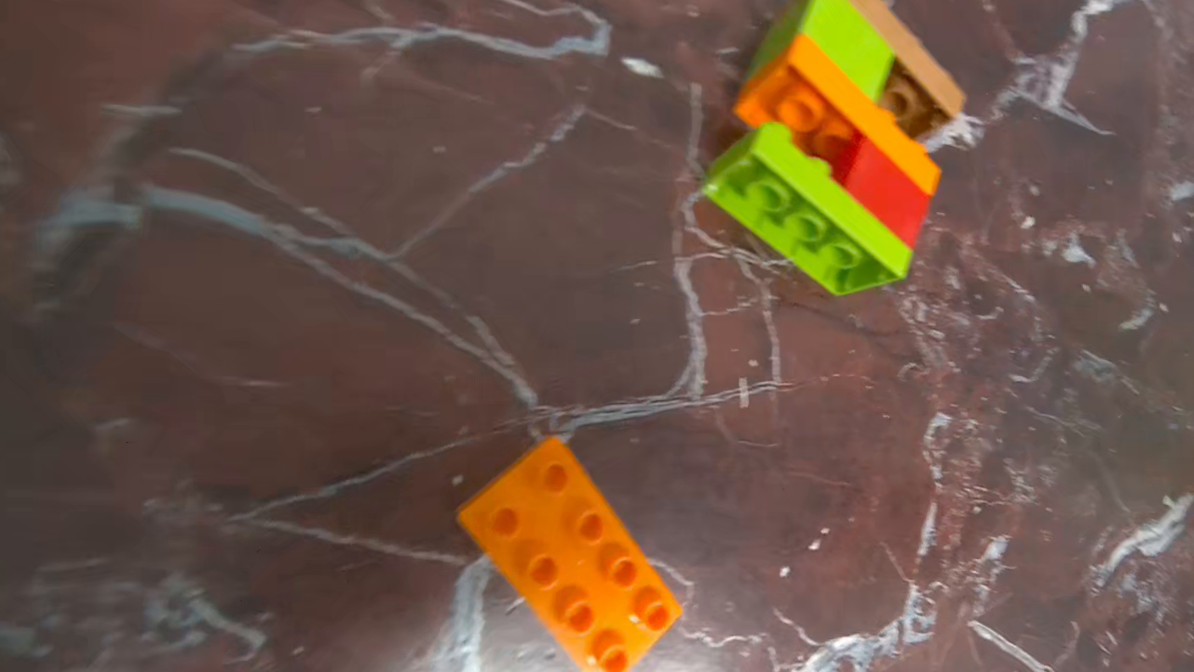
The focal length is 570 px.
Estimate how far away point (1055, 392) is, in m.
0.27
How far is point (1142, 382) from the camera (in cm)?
30.6
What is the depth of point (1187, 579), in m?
0.33
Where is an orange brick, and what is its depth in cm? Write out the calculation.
Position in the image: (540, 520)
Opposite edges: (504, 473), (647, 650)
Apparent size = sqrt((647 - 504)**2 + (650 - 473)**2) = 228 px
True size ~ 6.4 cm
Depth = focal length * true size / apparent size = 570 * 6.4 / 228 = 16.0 cm
